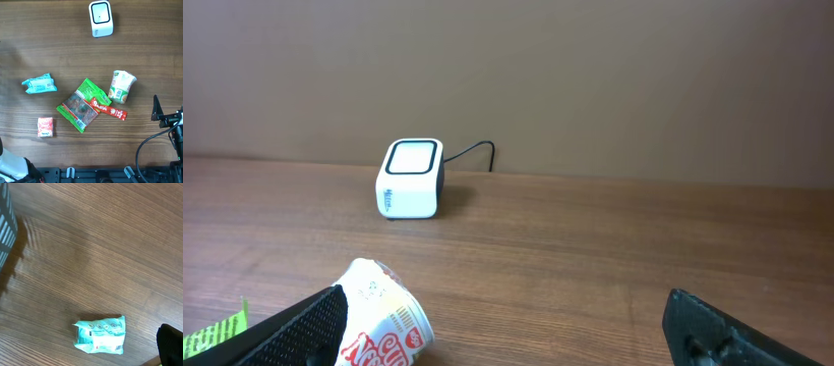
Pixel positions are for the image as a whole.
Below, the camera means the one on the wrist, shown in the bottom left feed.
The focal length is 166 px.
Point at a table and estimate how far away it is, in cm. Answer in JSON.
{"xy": [126, 249], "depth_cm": 36.1}
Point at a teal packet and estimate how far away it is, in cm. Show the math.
Pixel: (99, 334)
Edges: (78, 334), (125, 334)
Span in the image = 125 - 78 = 47 px
Physical span: about 9.6 cm
Distance = focal length * physical span / span in the image = 166 * 9.6 / 47 = 33.9 cm
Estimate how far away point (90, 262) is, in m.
0.349
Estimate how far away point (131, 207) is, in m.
0.359
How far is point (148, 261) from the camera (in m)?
0.370
